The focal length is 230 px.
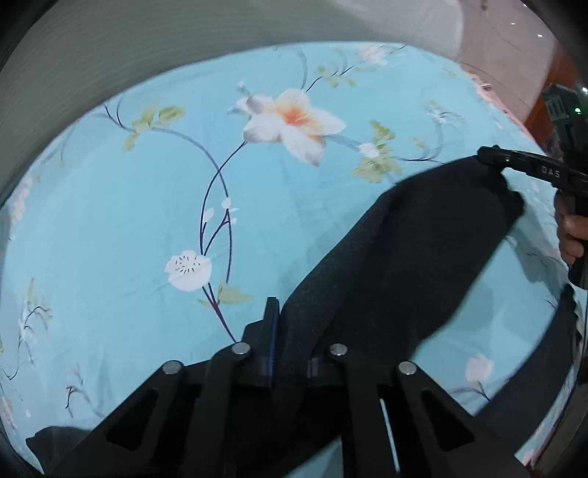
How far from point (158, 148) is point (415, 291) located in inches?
9.87

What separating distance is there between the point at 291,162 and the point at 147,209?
13.1cm

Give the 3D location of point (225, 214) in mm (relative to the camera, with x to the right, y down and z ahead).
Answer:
(-48, -25, 167)

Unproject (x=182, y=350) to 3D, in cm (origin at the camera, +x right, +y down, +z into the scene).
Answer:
(-7.0, 6.7, 12.7)

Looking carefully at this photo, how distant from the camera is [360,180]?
0.632 feet

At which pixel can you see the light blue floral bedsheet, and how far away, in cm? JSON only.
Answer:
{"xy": [129, 228], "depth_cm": 15.4}

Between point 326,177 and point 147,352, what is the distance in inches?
7.80

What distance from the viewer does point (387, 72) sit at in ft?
0.866

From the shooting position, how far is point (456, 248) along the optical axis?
15.4cm

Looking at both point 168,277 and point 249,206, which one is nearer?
point 168,277

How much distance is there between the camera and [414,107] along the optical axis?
239 mm

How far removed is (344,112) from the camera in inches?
8.80

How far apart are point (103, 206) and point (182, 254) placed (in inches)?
4.05

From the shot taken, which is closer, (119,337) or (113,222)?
(119,337)

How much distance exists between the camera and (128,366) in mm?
117

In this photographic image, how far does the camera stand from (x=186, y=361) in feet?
0.409

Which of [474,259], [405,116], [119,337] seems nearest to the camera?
[119,337]

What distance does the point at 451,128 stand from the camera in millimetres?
229
